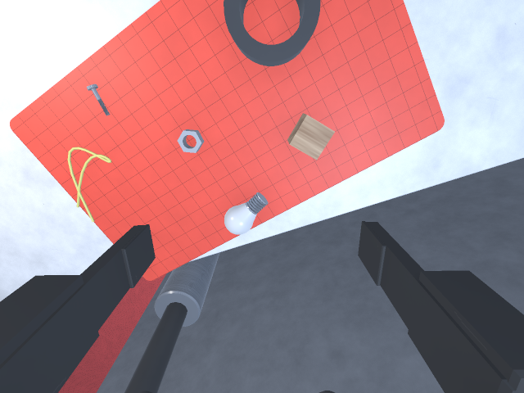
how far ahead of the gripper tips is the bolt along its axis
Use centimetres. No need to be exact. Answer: 29cm
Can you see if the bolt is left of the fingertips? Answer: yes
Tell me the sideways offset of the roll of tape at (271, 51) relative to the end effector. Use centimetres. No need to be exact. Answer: right by 1cm
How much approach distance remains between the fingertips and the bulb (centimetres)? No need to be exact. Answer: 26cm
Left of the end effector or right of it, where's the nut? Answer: left
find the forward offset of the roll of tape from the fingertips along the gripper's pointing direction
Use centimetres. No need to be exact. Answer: 24cm
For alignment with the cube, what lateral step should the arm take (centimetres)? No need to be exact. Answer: right by 7cm
